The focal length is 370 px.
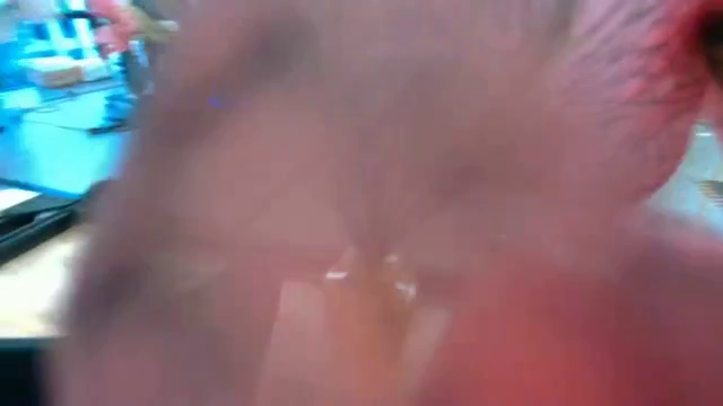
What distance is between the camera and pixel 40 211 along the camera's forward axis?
459 millimetres

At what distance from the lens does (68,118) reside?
3200mm

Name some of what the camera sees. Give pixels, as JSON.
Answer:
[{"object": "blossoms", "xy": [453, 134]}]

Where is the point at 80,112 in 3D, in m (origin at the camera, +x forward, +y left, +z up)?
(3.377, 2.596, 0.817)

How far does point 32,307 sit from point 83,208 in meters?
0.161

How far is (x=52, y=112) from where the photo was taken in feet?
11.048

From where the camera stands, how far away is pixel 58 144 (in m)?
2.724

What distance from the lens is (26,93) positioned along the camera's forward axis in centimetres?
385.5

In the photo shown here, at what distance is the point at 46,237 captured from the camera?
437 millimetres

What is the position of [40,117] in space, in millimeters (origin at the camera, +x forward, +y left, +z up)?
(3237, 2852, 732)

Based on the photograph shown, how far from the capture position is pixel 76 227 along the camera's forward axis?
46.4 centimetres

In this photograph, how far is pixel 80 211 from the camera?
18.41 inches
